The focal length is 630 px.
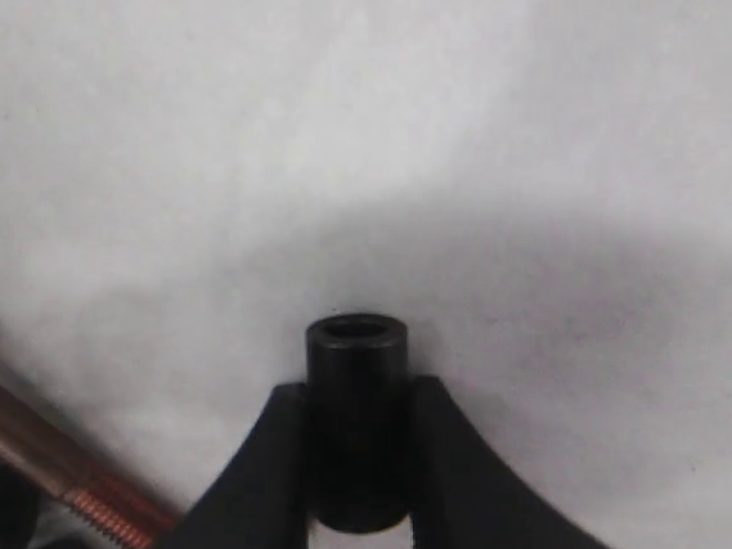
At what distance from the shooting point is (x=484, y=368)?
118 millimetres

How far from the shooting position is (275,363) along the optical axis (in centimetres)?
11.6

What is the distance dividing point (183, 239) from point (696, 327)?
9.3 centimetres

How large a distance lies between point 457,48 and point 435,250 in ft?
0.113

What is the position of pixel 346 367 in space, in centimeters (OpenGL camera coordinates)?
(-0.3, -1.5, -10.4)

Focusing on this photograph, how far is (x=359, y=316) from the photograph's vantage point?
0.376ft

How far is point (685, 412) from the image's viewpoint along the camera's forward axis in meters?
0.119

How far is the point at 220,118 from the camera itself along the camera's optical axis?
0.350ft

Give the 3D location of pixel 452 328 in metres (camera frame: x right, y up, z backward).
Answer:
(0.016, -0.010, -0.116)

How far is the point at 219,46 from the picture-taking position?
10.4cm

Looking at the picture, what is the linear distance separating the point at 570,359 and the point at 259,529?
6.6cm

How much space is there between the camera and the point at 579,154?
0.108 m

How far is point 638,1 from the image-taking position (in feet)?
0.335

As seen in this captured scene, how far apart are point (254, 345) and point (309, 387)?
0.54 inches

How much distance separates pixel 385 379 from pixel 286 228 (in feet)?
0.102

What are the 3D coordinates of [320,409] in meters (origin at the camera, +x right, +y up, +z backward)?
(-0.008, -0.023, -0.108)

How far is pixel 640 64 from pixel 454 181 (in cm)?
3.5

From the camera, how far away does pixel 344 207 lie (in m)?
0.110
